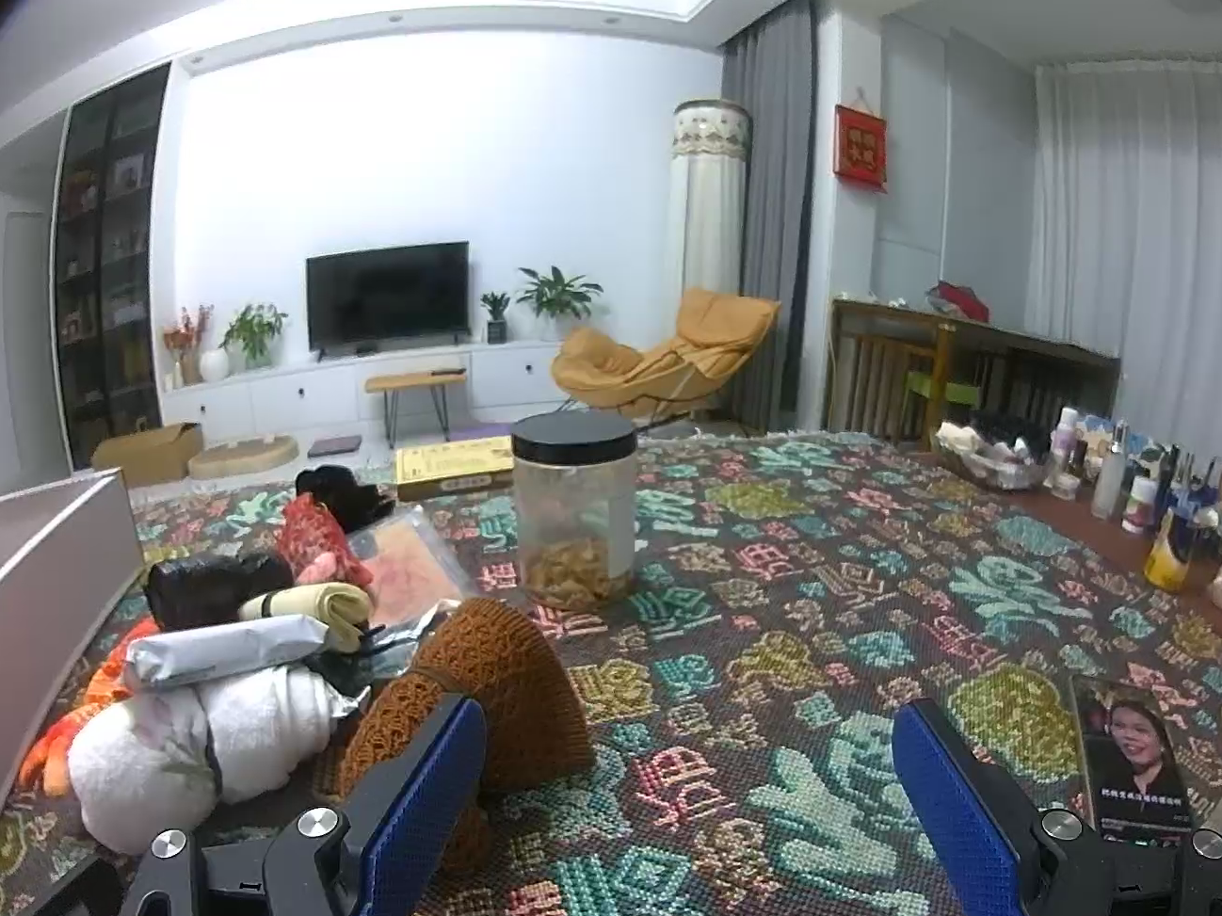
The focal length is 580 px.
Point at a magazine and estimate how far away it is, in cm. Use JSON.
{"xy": [1130, 760], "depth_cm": 24.6}
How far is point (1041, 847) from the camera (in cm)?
6.3
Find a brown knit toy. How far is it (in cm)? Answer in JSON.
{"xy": [494, 684], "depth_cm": 21.8}
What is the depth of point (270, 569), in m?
0.316
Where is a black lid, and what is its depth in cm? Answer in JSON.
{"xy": [573, 441], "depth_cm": 34.5}
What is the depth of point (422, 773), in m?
0.083
